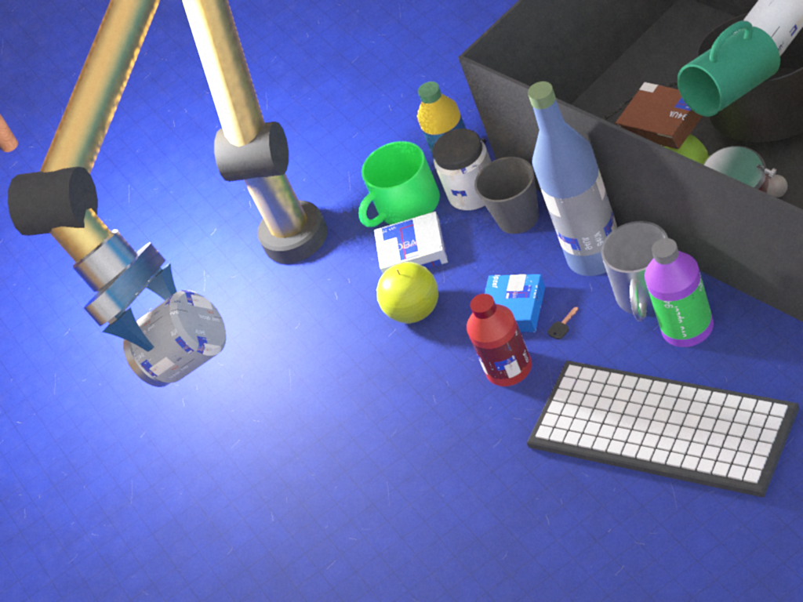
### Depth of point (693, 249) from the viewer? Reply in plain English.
Approximately 2.39 metres.

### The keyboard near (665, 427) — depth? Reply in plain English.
2.26 metres, roughly.

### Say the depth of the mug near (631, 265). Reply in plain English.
2.45 metres, roughly.

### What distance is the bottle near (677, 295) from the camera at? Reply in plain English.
Around 2.28 metres.

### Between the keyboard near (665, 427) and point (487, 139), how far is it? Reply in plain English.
About 0.61 metres, straight-line.

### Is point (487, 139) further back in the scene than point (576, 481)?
Yes

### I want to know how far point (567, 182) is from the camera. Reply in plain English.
I'd estimate 2.34 metres.

